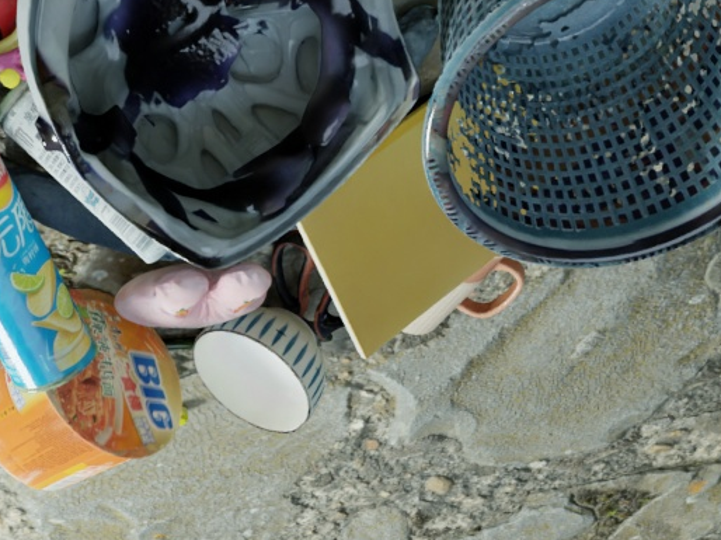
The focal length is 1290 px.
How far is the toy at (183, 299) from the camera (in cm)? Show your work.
Endpoints: (114, 298), (267, 293)
True size ≈ 11.9 cm
Apparent size = sqrt((267 - 114)^2 + (298 - 293)^2) = 153 px
Depth = focal length * true size / apparent size = 1290 * 11.9 / 153 = 100.3 cm
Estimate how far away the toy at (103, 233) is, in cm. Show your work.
Endpoints: (15, 169), (438, 76)
True size ≈ 31.2 cm
Apparent size = sqrt((438 - 15)^2 + (169 - 76)^2) = 433 px
Depth = focal length * true size / apparent size = 1290 * 31.2 / 433 = 93.0 cm
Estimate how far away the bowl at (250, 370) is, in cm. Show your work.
Endpoints: (194, 365), (324, 365)
True size ≈ 11.0 cm
Apparent size = 324 - 194 = 130 px
Depth = focal length * true size / apparent size = 1290 * 11.0 / 130 = 109.2 cm
